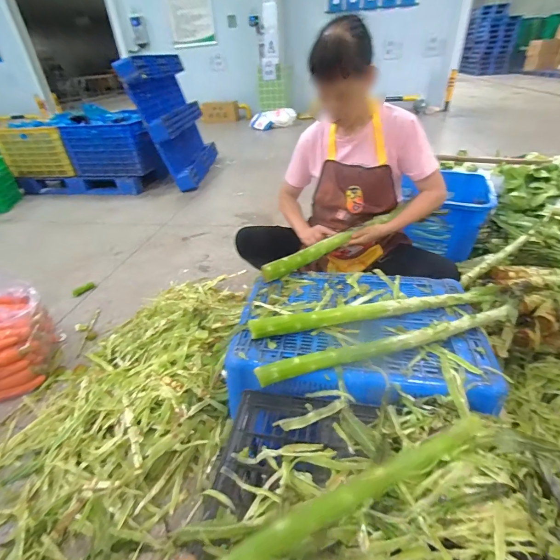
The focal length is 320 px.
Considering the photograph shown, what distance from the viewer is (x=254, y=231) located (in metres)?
1.210

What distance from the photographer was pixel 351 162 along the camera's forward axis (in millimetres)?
1046

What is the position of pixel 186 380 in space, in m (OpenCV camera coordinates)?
(-0.278, 0.299, 0.955)

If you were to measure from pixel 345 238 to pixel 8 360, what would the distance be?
114.1cm

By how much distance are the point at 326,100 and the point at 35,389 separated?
129.8 centimetres

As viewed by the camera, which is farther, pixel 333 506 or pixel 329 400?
pixel 329 400

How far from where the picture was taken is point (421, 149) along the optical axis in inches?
38.38

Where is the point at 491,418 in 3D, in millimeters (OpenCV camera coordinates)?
(391, 257, 592)

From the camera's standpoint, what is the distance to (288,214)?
4.073 ft

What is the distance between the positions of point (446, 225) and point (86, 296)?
5.595 ft

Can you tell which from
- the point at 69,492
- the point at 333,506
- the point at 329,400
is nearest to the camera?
the point at 333,506

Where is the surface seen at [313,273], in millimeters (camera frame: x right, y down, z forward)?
(103, -19, 979)

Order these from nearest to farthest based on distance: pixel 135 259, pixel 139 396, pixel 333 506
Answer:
pixel 333 506, pixel 139 396, pixel 135 259

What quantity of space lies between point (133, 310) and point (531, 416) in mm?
1482

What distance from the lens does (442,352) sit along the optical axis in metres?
0.698

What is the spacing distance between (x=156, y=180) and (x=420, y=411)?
261.6 cm

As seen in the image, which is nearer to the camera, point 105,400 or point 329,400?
point 329,400

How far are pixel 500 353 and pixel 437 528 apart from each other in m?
0.576

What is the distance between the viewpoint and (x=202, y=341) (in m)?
1.053

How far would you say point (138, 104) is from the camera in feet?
7.101

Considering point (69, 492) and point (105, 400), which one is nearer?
point (69, 492)

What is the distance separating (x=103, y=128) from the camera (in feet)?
7.694

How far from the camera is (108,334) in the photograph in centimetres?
128.6
